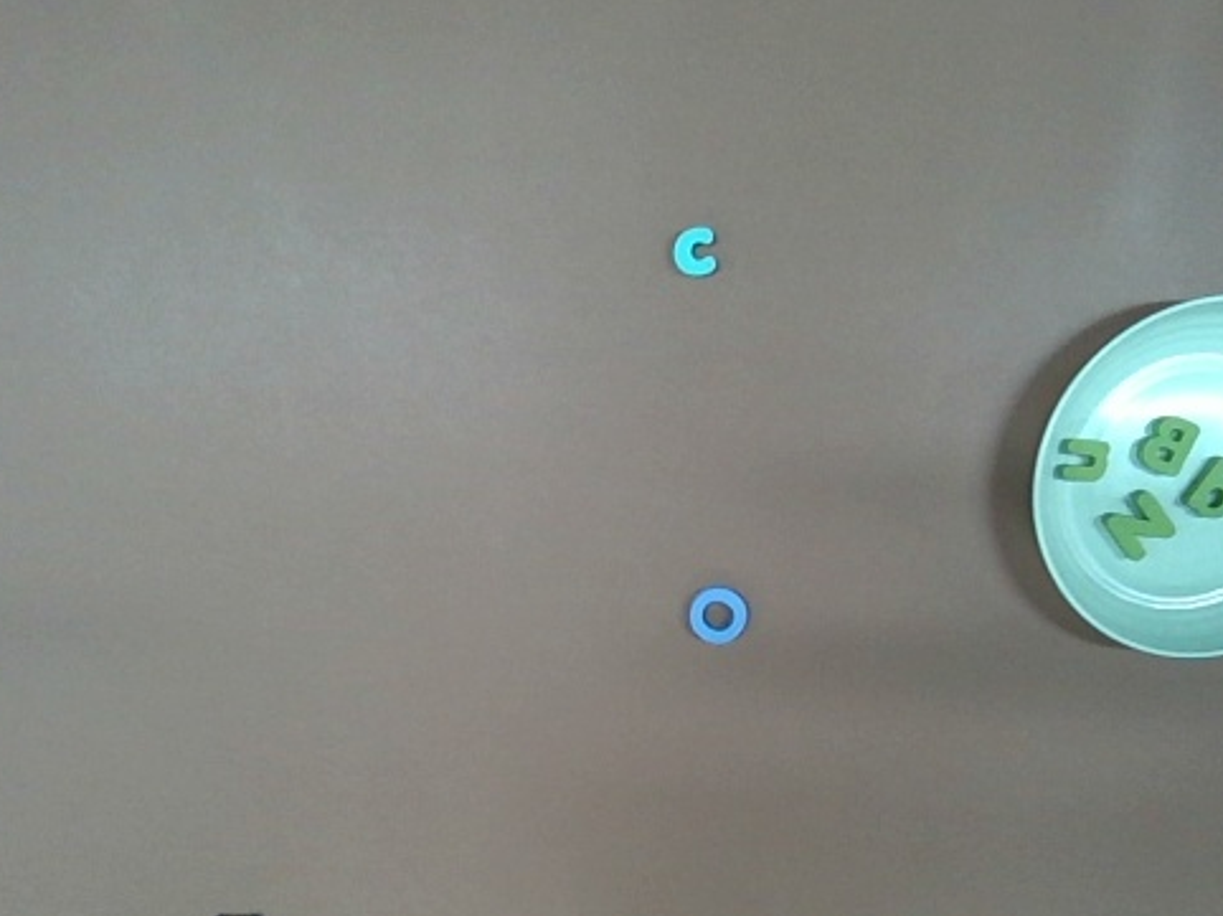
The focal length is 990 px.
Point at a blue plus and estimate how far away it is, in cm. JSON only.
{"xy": [699, 265], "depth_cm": 53.1}
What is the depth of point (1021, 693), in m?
0.587
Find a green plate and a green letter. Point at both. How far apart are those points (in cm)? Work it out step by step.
Green plate: pixel (1216, 450), depth ≈ 55.0 cm
Green letter: pixel (1150, 523), depth ≈ 55.3 cm
Gap across the image ≈ 5.5 cm
Depth gap = 55.3 − 55.0 = 0.3 cm
Distance = √(gap across the image² + depth gap²) = √(5.5² + 0.3²) = 5.5 cm
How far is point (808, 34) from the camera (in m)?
0.512
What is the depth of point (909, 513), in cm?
56.5
